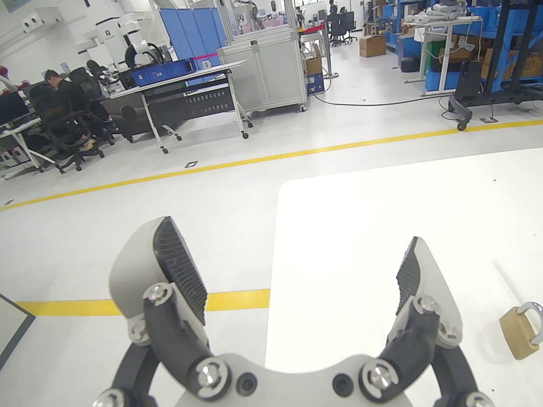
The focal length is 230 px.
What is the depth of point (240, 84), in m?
2.718
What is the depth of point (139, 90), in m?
2.272
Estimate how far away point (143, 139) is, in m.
3.346
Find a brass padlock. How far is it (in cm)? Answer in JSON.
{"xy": [522, 339], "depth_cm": 21.1}
